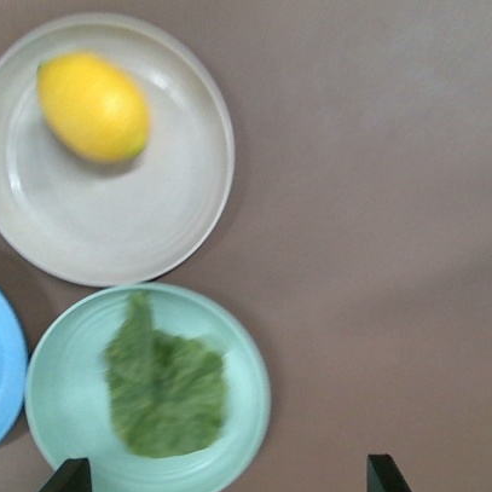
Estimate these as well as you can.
Operator: Would you need to slide right to line up with the lemon?
Robot: No.
Operator: How far away along the pointing direction is the lemon from the gripper fingertips, in inches?
Robot: 7.0 in.
